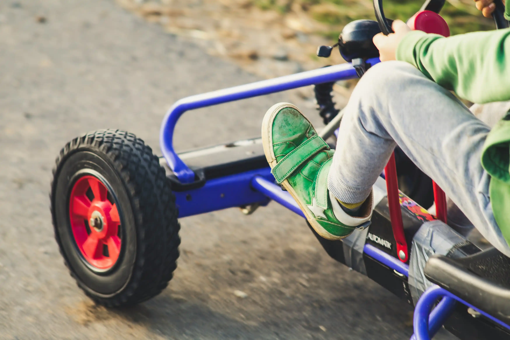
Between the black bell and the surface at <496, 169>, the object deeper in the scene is the black bell.
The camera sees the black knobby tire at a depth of 1212 millimetres.
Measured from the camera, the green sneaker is 1152 millimetres away.
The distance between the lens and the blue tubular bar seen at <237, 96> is 1275 millimetres.
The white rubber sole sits 1162 millimetres from the camera.
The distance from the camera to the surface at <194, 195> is 1336 millimetres.
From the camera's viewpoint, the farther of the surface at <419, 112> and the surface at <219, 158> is the surface at <219, 158>.
